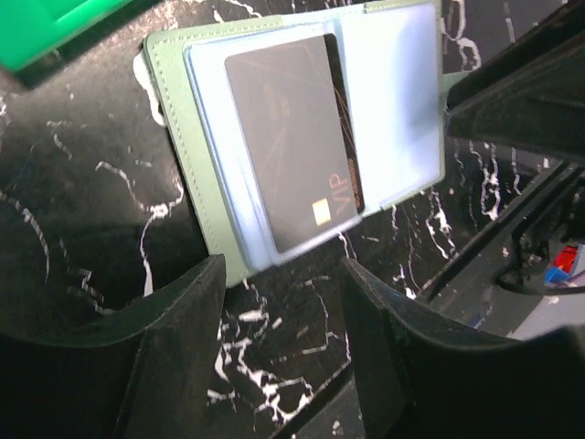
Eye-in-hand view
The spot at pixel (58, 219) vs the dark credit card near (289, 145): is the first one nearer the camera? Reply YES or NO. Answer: YES.
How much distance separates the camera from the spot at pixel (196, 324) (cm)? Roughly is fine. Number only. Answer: 10
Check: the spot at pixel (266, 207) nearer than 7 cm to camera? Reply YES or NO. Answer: NO.
